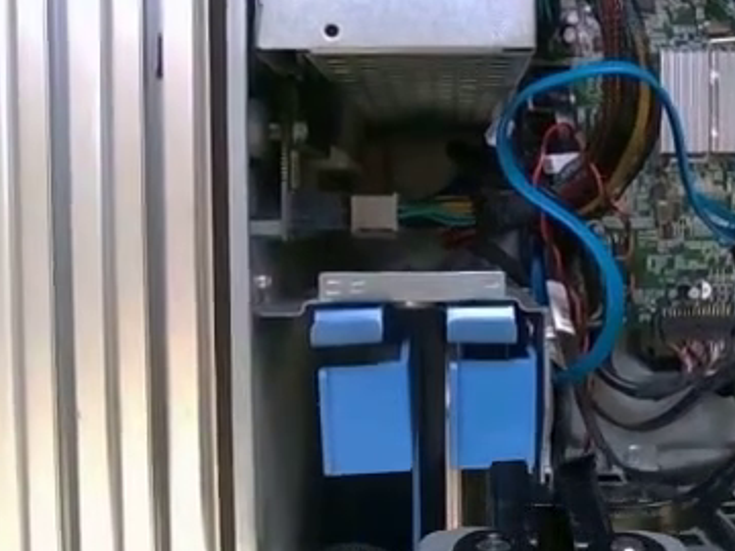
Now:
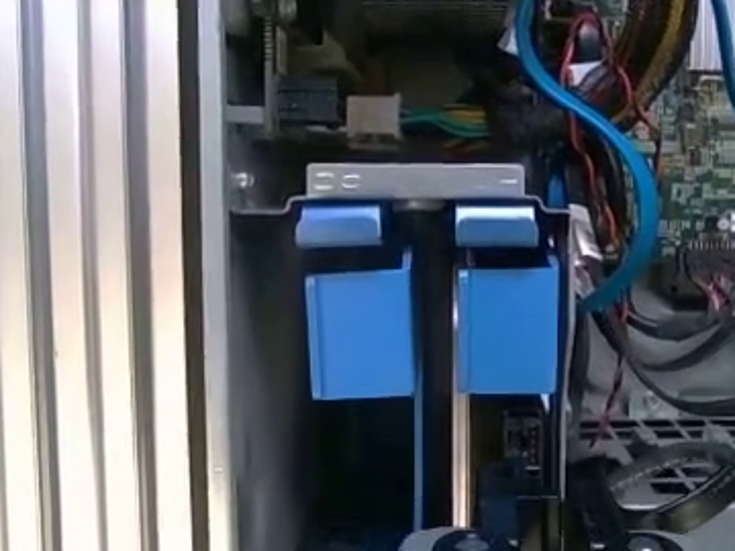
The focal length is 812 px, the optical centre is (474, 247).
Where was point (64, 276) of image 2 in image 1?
[87, 346]
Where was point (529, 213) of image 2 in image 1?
[510, 312]
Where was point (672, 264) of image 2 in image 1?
[648, 329]
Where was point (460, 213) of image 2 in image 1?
[450, 314]
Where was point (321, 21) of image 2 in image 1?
[329, 140]
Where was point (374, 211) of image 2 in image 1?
[377, 313]
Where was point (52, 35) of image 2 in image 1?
[77, 125]
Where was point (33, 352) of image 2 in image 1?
[58, 416]
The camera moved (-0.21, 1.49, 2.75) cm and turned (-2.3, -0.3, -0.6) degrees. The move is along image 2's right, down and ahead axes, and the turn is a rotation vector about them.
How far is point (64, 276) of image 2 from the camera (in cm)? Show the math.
Same point in image 1: (87, 346)
Lens distortion: small
With the camera's turn undone = (87, 346) rotated by (2.3, 0.3, 0.6) degrees = (93, 309)
Disparity in y = 309 - 276 = 33 px
Pixels from centre = 309 - 247 = 62 px
Depth = (focal length · move down - pixels from centre · move ahead) / disparity = (812 · 1.49 - 62 · 2.75) / 33 = (1209.88 - 170.5) / 33 = 1039.38 / 33 = 31.5 cm
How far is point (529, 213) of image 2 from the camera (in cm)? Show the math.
Same point in image 1: (510, 312)
Lens distortion: small
With the camera's turn undone = (510, 312) rotated by (2.3, 0.3, 0.6) degrees = (514, 280)
Disparity in y = 280 - 213 = 67 px
Pixels from centre = 280 - 247 = 33 px
Depth = (focal length · move down - pixels from centre · move ahead) / disparity = (812 · 1.49 - 33 · 2.75) / 67 = (1209.88 - 90.75) / 67 = 1119.13 / 67 = 16.7 cm
